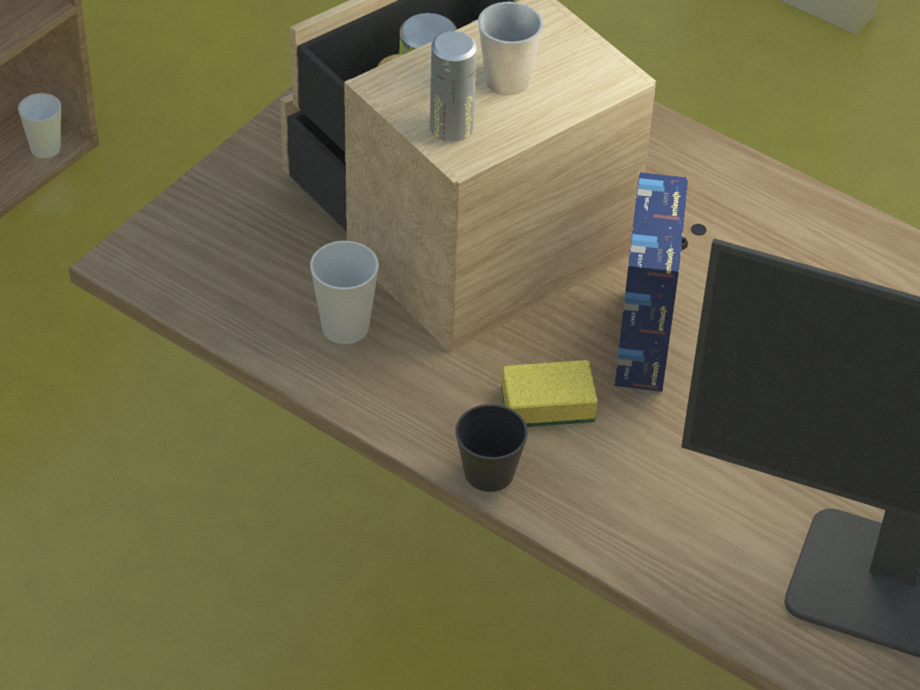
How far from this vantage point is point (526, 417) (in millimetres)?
2790

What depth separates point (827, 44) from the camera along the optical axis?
4.456 meters

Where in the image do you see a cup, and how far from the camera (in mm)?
[490,445], 2762 mm

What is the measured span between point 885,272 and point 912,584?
525 mm

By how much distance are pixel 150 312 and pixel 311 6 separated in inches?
66.84

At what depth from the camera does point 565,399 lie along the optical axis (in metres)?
2.785

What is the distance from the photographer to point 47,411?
3759 mm

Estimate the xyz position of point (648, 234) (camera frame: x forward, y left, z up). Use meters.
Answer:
(2.733, -0.227, 0.133)

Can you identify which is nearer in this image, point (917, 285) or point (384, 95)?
point (384, 95)

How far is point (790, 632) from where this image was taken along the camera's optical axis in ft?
8.543

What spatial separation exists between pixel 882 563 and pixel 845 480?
14.9cm

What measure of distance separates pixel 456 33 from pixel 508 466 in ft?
1.688

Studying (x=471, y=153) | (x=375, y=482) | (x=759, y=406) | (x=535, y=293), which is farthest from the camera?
(x=375, y=482)

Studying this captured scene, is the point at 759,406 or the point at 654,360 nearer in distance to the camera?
the point at 759,406

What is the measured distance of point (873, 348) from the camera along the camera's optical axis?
238.3 centimetres

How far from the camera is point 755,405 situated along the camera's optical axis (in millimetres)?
2512

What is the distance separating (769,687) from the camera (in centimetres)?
256.5

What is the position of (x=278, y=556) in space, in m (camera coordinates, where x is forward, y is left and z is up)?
(3.566, 0.285, -0.333)
